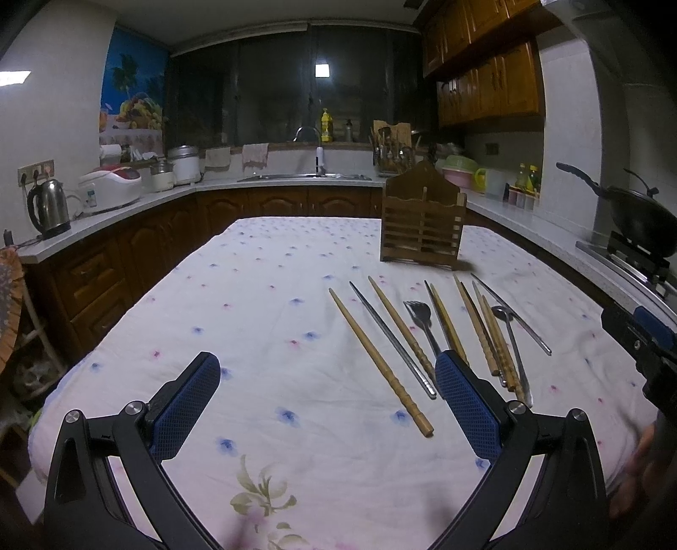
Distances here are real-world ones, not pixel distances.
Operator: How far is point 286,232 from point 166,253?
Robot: I get 92.8 centimetres.
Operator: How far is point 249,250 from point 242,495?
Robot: I get 43.8 centimetres.
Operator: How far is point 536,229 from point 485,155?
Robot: I get 134.3 centimetres.
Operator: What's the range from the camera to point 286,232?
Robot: I'd estimate 62.0 centimetres.
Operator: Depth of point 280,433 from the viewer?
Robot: It's about 16.3 centimetres away.
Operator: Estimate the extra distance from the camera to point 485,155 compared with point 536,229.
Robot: Point 485,155 is farther by 94.9 centimetres.
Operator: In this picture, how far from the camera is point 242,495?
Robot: The depth is 11.4 centimetres.
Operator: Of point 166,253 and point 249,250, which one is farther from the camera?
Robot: Point 166,253, I'd say.
